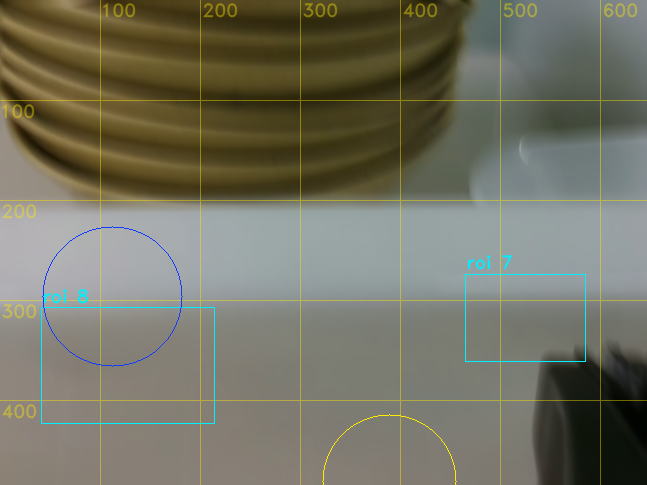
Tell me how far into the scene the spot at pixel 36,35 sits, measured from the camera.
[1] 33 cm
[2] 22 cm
2
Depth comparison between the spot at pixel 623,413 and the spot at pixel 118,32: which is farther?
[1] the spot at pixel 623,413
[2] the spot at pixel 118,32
2
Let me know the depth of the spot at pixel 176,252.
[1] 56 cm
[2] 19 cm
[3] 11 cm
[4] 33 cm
3
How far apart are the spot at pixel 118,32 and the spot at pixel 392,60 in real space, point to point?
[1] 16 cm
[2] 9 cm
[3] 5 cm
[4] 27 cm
2
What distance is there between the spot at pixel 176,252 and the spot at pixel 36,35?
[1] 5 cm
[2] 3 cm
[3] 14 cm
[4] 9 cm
3
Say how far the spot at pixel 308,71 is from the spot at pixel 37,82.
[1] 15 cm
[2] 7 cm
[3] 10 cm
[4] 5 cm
3
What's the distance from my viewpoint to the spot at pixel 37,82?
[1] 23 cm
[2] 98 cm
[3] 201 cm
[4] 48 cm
1
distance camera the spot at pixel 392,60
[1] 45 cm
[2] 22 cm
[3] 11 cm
2
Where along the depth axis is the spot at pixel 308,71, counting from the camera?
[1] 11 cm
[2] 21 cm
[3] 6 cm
2
